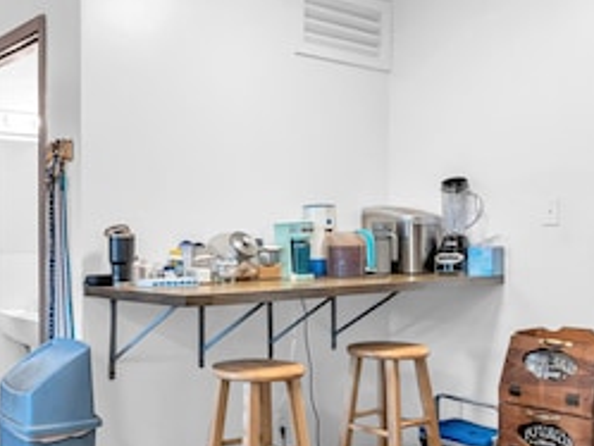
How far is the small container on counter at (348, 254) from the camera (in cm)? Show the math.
Edges: (345, 231), (345, 278)
Actual size ≈ 21.4 cm
Size in pixels = 278 − 231 = 47 px
Focal length ≈ 790 px
Depth = focal length × actual size / size in pixels = 790 × 21.4 / 47 = 359.7 cm
